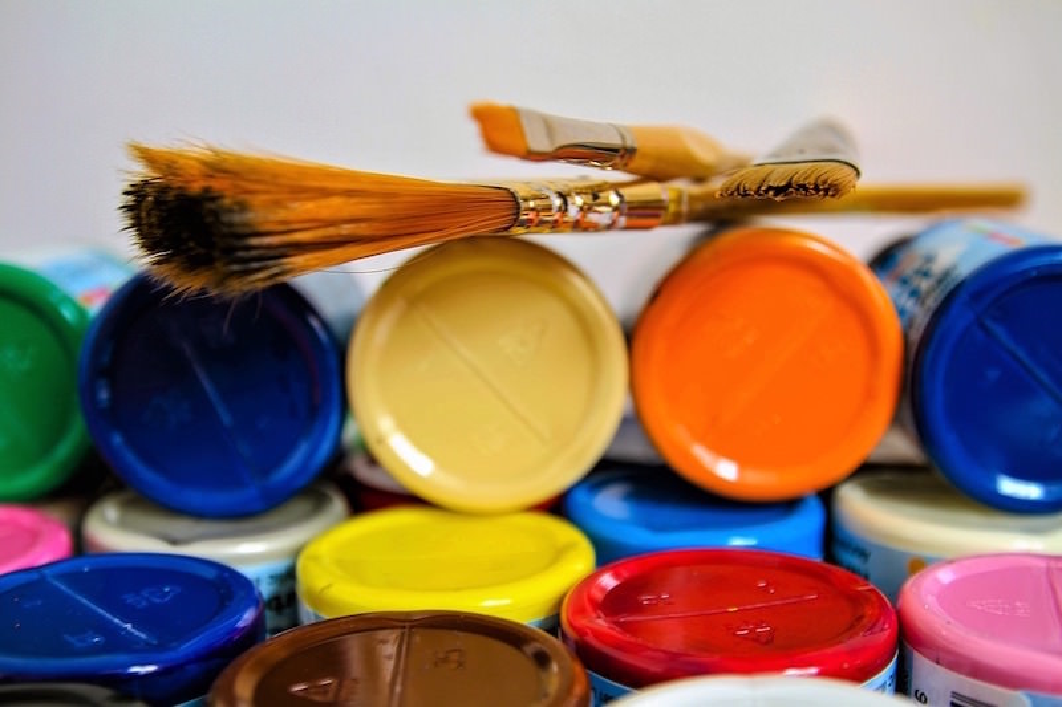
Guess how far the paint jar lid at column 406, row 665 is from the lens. 170 mm
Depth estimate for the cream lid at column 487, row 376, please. 214 mm
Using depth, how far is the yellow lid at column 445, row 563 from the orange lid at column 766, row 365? 49 mm
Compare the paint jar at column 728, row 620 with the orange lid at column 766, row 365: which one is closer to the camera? The paint jar
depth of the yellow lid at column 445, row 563 201 mm
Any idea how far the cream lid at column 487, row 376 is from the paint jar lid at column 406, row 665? 54 mm
